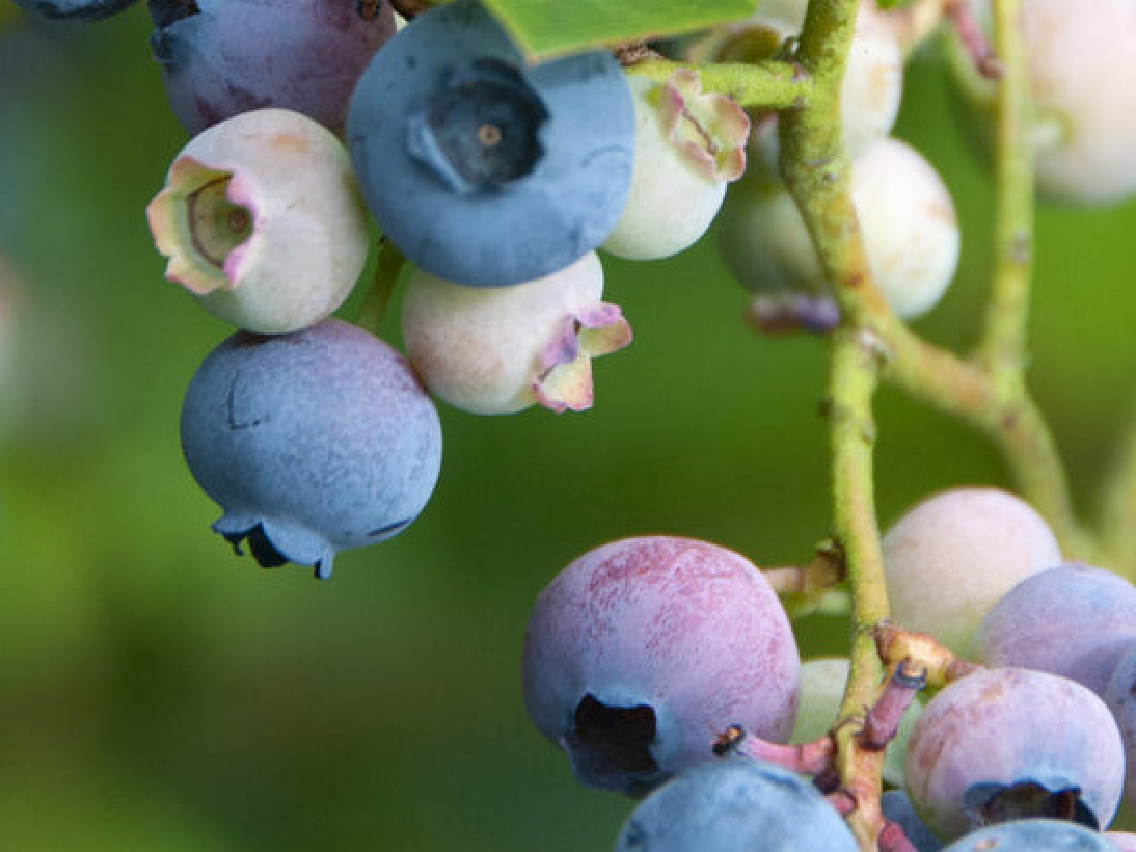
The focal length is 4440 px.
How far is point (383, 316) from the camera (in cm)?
19.6
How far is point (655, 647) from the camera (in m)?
0.188
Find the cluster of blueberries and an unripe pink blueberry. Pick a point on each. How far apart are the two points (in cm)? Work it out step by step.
Cluster of blueberries: at (958, 801), depth ≈ 18.8 cm
Unripe pink blueberry: at (657, 659), depth ≈ 18.8 cm
Gap in the image plane ≈ 1.4 cm
Depth gap = 18.8 - 18.8 = 0.0 cm
Distance = √(gap in the image plane² + depth gap²) = √(1.4² + 0.0²) = 1.4 cm
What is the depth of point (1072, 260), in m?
0.343
